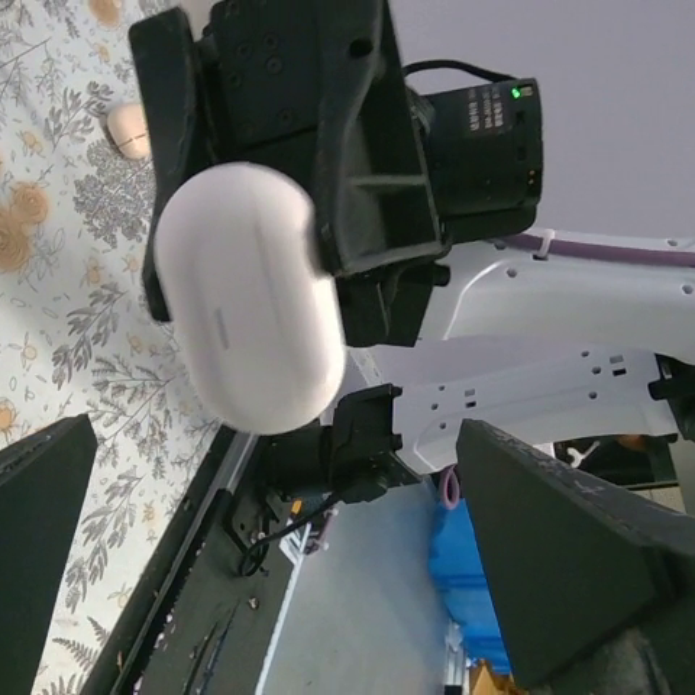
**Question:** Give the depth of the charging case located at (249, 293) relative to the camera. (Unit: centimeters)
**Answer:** Roughly 14.1 cm from the viewpoint.

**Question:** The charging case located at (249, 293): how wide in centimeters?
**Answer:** roughly 3.9 cm

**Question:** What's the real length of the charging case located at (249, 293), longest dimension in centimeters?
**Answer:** Maybe 6.5 cm.

